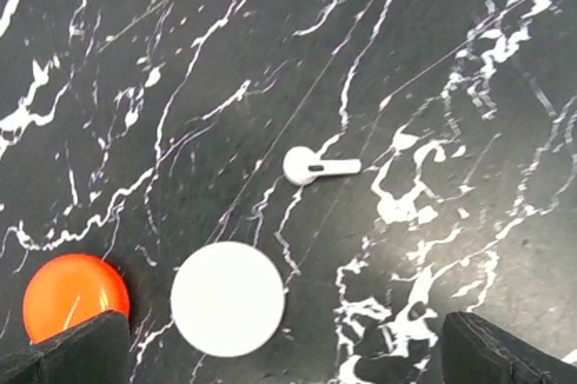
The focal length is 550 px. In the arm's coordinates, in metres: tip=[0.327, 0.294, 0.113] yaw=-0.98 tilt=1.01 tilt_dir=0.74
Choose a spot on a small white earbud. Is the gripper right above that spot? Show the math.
Small white earbud: at (304, 166)
Going straight down, the gripper lands at: (336, 321)
Offset right in the image ≈ -0.011 m
Offset up in the image ≈ 0.066 m
Image right, in the arm's axes = (cos(yaw), sin(yaw)) = (cos(-0.98), sin(-0.98)) = (0.557, -0.830)
Image up, in the arm's axes = (-sin(yaw), cos(yaw)) = (0.830, 0.557)
Move = offset right × image right + offset up × image up = -0.011 × (0.557, -0.830) + 0.066 × (0.830, 0.557) = (0.049, 0.046) m
Goal = tip + move = (0.327, 0.294) + (0.049, 0.046) = (0.376, 0.340) m
Distance to move = √(0.049² + 0.046²) = 0.067 m
Lined up (within 0.02 m)? 0.067 ≥ 0.02, so no
